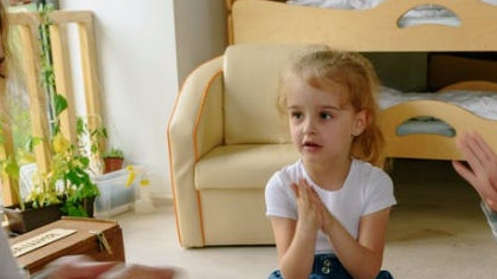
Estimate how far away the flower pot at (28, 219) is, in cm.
223.4
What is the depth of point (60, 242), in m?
1.80
